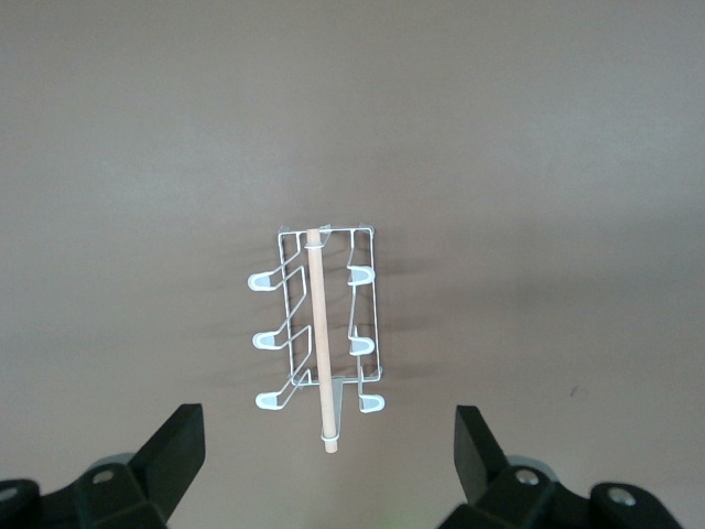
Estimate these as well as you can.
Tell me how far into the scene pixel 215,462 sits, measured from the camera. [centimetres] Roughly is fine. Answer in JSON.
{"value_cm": 67}
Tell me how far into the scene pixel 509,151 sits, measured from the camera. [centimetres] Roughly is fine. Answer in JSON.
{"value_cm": 59}
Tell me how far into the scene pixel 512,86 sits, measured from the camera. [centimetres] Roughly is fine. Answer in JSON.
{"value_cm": 57}
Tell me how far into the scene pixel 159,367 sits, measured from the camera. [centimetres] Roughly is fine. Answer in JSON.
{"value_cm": 64}
